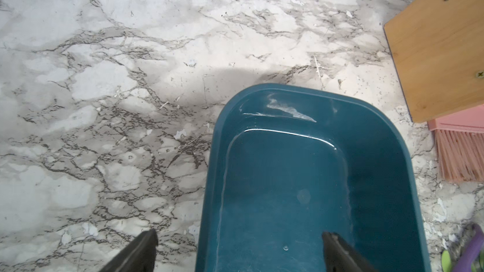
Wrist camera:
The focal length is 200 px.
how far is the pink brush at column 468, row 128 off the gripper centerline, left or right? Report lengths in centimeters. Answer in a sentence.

Seen from the wrist camera, the pink brush at column 468, row 128 is offset from the fingertips by 31.1 cm to the right.

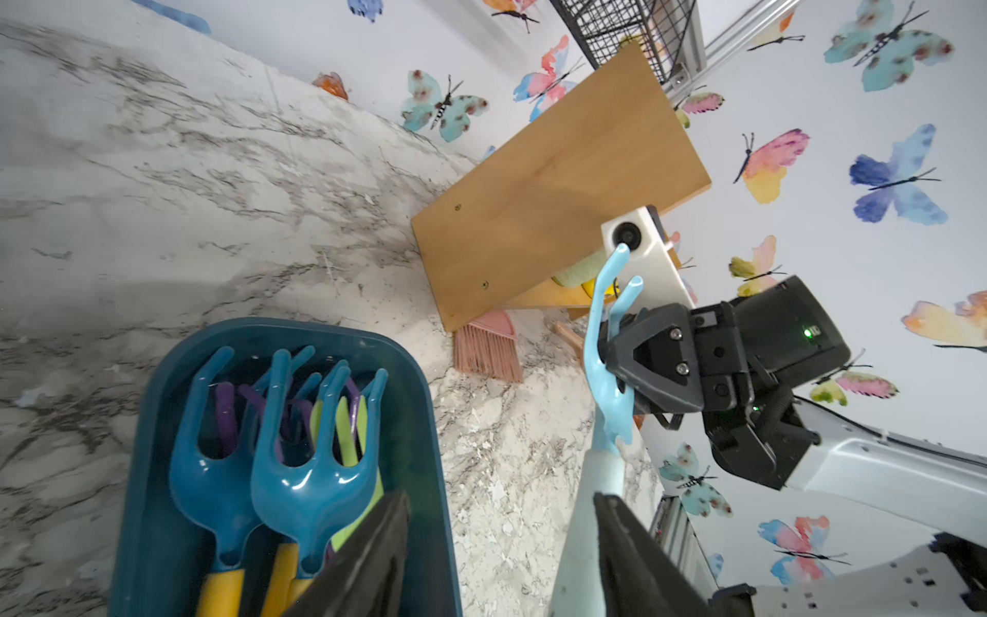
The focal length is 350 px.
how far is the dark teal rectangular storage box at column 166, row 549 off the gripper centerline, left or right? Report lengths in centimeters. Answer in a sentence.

Seen from the wrist camera, the dark teal rectangular storage box at column 166, row 549 is offset from the fingertips by 17.5 cm to the left.

